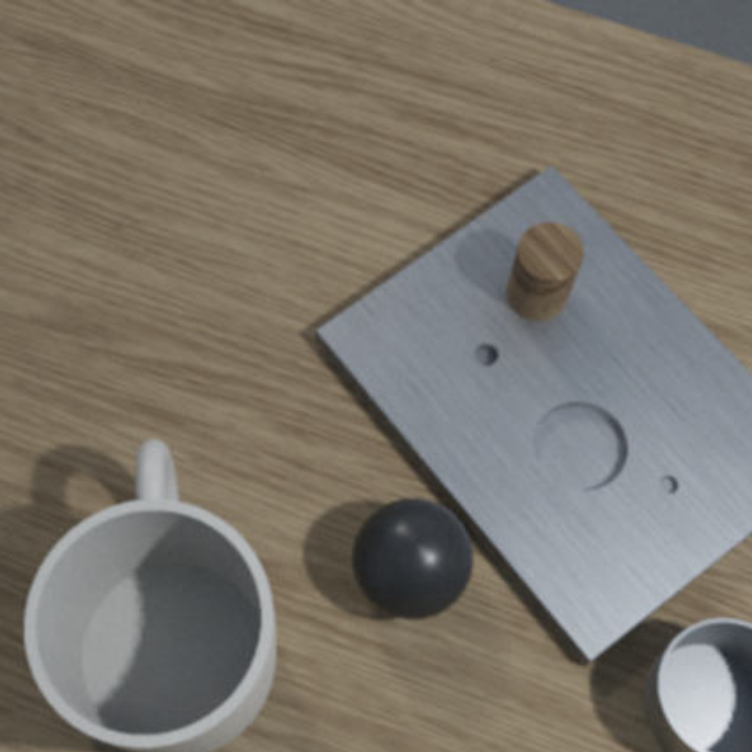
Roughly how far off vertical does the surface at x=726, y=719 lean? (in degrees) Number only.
90

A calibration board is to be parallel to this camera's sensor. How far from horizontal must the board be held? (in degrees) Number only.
22

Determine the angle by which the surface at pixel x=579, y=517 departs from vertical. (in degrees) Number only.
90

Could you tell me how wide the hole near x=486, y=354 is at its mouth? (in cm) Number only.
1

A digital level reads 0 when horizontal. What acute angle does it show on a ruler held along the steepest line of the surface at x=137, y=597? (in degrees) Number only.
0

